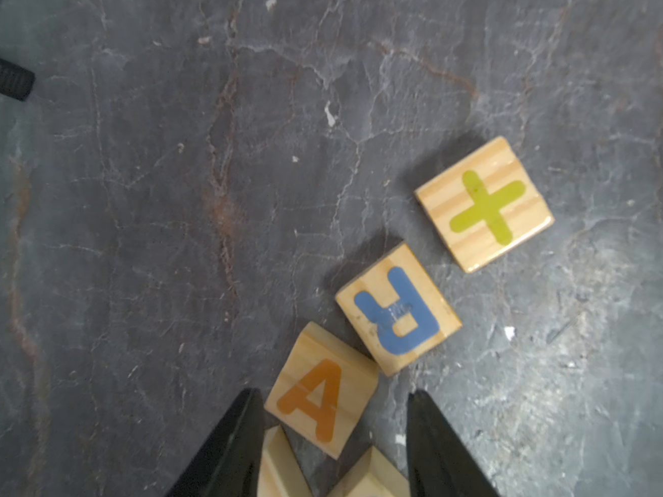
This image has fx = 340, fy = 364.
Operator: With respect to the yellow plus, does the cube located at [325, 384] appear down or up in the frame?
Robot: down
Operator: Answer left or right: which side of the hand is the yellow plus on in the photo?
Robot: right
Operator: Say the robot moves its gripper 2.8 inches forward in the direction it's pointing. Would the fingertips end up past where they'd be level with the yellow plus? Yes or no?
Robot: yes
Operator: Which direction, right or left, would a robot push the yellow plus to get it to the cube located at [325, 384]?
Robot: left
Operator: Does the gripper overshoot the cube located at [325, 384] with its fingertips when it advances 1 inch in its pointing direction? Yes or no?
Robot: yes
